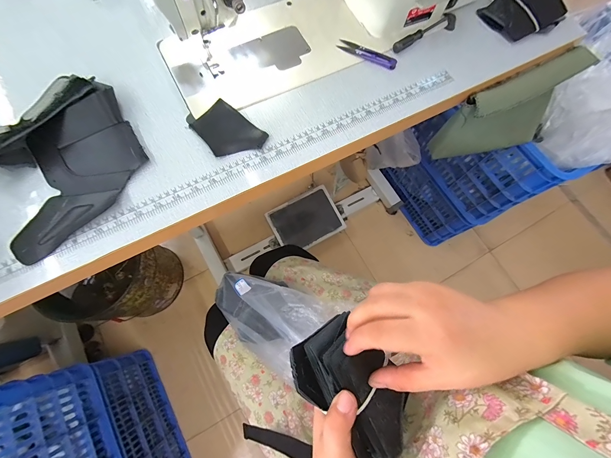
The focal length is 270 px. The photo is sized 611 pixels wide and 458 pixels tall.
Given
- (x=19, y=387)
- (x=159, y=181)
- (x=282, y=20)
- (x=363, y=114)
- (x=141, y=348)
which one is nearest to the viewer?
(x=159, y=181)

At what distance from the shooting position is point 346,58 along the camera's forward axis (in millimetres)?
436

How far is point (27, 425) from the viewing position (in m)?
0.501

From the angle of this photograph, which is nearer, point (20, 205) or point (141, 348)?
point (20, 205)

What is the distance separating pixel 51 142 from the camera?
0.365 m

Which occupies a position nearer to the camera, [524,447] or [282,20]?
[524,447]

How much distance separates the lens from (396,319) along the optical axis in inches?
7.82

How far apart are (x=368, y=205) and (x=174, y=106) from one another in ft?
2.930

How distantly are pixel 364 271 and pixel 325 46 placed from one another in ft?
2.749

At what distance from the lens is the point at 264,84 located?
42.2cm

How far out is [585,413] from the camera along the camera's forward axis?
0.554ft

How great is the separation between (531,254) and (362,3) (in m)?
1.545

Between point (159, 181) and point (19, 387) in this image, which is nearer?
point (159, 181)

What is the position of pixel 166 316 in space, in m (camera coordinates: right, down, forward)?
(-0.513, 0.323, 0.993)

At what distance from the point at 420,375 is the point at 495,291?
111.5 centimetres

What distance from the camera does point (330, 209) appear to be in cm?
108.7

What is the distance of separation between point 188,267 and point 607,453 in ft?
3.663

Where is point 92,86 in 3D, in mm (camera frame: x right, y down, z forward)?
(-299, -200, 377)

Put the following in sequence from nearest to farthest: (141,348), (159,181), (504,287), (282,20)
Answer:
(159,181) < (282,20) < (141,348) < (504,287)

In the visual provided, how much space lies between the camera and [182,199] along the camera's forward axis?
358 millimetres

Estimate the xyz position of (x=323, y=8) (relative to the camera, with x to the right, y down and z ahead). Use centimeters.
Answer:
(3.1, -38.1, 46.4)

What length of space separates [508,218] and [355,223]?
897mm

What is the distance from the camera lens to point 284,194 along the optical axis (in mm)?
1097
